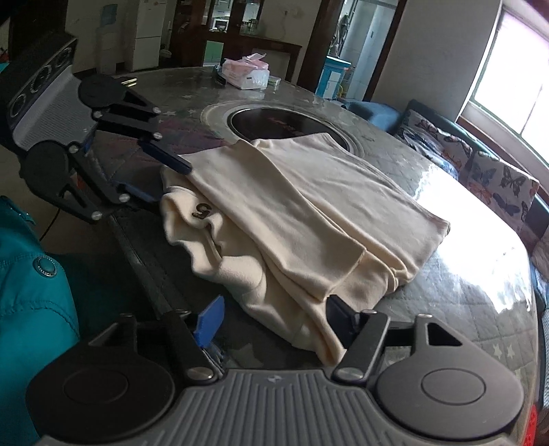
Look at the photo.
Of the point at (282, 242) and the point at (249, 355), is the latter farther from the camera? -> no
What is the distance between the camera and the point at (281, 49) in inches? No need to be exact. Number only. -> 82
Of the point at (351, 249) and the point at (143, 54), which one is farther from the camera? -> point at (143, 54)
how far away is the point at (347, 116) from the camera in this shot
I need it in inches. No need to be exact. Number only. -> 25
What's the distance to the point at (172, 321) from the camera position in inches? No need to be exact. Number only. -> 3
